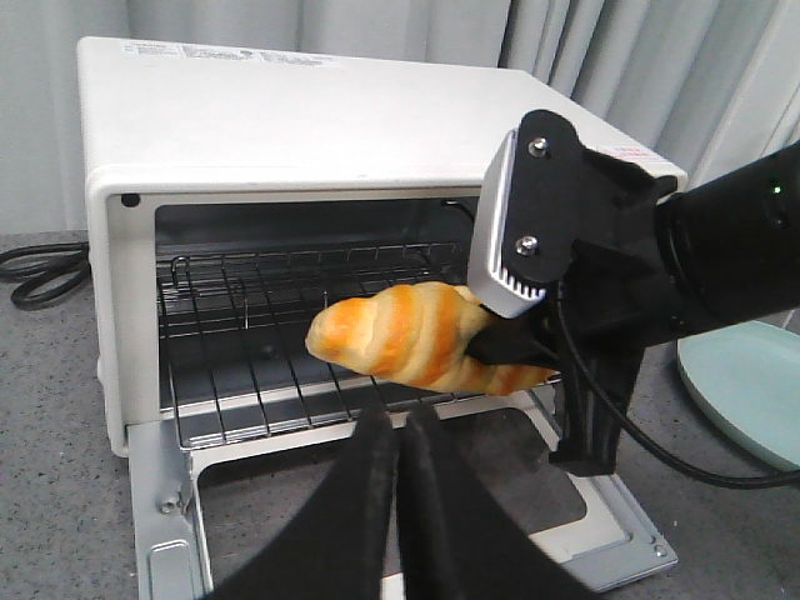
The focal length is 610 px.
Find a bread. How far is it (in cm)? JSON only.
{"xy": [406, 334], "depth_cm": 31.1}
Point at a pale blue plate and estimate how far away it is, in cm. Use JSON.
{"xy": [740, 369], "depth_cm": 56.4}
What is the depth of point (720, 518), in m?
0.42
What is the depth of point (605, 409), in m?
0.23
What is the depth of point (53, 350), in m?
0.44
